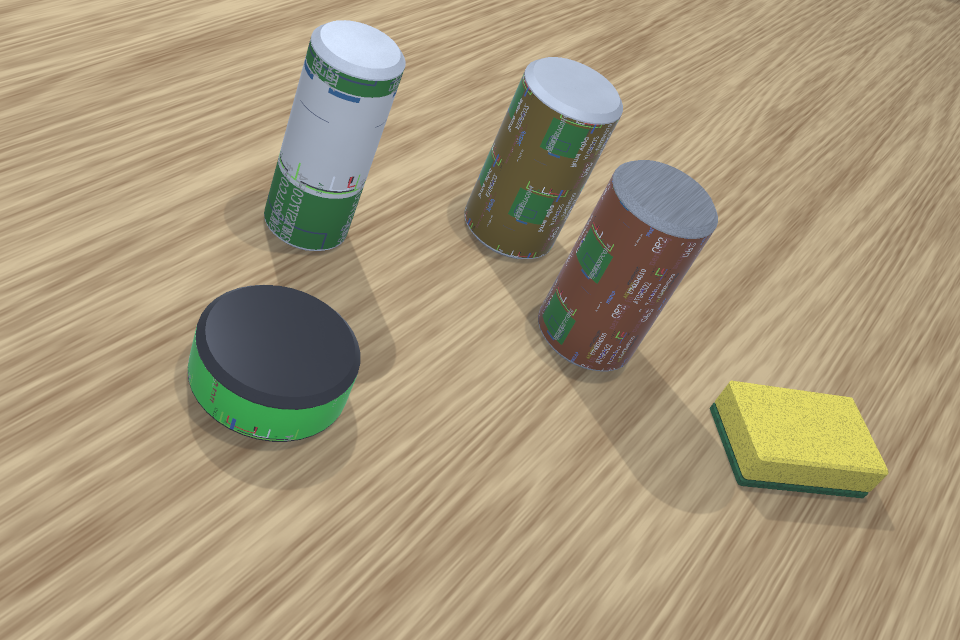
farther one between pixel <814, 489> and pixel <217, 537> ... pixel <814, 489>
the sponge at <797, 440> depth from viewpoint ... 629 mm
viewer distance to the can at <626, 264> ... 592 mm
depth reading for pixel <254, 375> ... 511 mm
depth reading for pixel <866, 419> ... 716 mm
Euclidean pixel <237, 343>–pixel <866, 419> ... 435 mm
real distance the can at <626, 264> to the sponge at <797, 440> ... 155 mm
